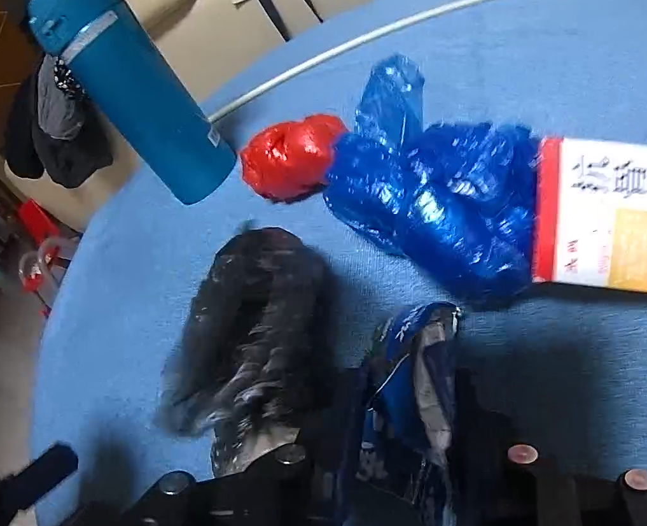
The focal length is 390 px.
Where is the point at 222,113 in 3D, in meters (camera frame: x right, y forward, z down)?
(-0.121, 0.416, -0.169)

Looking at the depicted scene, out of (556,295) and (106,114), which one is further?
(106,114)

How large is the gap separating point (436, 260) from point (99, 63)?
0.855 ft

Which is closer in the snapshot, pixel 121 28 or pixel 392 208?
pixel 392 208

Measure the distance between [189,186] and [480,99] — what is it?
0.775 ft

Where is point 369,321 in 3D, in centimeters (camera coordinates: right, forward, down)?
(2.1, 17.6, 2.7)

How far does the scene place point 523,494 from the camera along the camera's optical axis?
0.060 m

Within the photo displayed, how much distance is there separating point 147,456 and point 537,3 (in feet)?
1.687

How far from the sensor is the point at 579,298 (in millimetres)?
133

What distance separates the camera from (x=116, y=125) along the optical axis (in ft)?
0.865

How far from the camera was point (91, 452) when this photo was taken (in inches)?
8.59

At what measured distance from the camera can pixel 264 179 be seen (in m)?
0.236

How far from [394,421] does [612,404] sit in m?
0.082

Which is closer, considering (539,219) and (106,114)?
(539,219)

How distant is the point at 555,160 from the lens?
103 millimetres

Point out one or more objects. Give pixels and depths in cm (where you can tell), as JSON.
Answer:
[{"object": "crumpled blue wrapper", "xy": [411, 400], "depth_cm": 10.0}, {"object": "black plastic bag", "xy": [252, 337]}]

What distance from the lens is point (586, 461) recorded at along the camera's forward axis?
99 mm

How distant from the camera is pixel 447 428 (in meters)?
0.088
